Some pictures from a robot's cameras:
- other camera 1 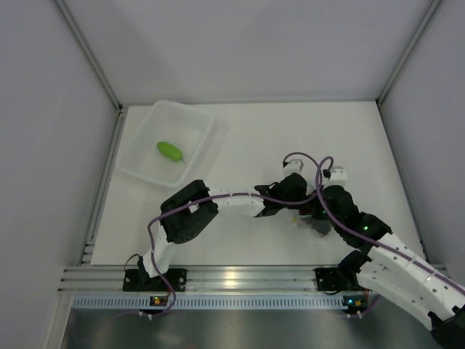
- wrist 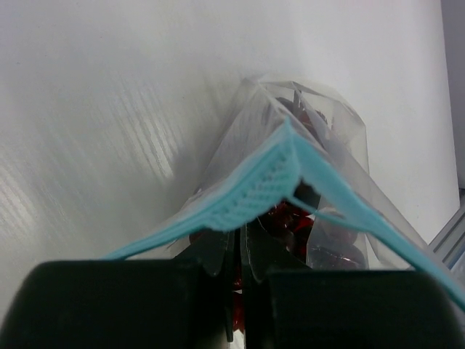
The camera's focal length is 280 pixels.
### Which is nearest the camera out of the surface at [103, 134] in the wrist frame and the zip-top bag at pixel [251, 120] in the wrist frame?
the surface at [103, 134] in the wrist frame

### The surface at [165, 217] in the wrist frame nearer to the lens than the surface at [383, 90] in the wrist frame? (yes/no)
yes

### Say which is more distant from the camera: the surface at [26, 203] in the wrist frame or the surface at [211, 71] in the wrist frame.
the surface at [211, 71] in the wrist frame

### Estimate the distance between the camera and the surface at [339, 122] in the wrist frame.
240 millimetres

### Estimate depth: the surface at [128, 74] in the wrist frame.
146 millimetres

